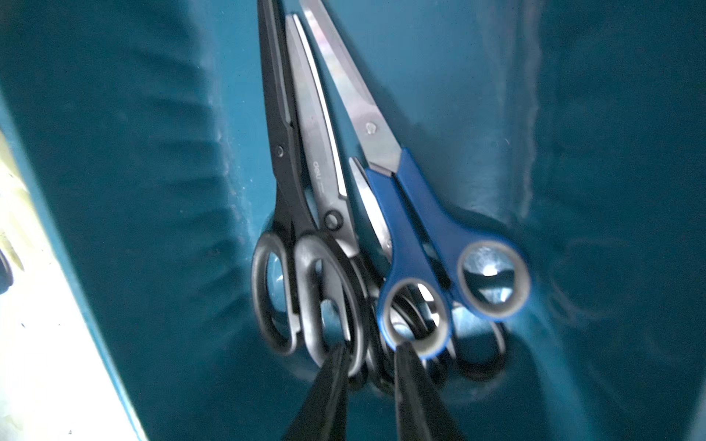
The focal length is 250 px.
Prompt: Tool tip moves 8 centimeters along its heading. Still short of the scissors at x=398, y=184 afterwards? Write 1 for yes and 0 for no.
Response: 0

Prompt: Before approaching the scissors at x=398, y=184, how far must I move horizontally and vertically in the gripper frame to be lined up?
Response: right: 1.6 centimeters, then up: 5.3 centimeters

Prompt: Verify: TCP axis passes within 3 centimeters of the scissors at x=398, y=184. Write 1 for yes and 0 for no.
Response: 0

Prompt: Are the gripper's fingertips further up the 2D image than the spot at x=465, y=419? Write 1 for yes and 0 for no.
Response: 1

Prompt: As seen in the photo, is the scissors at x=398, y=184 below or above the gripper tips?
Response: above

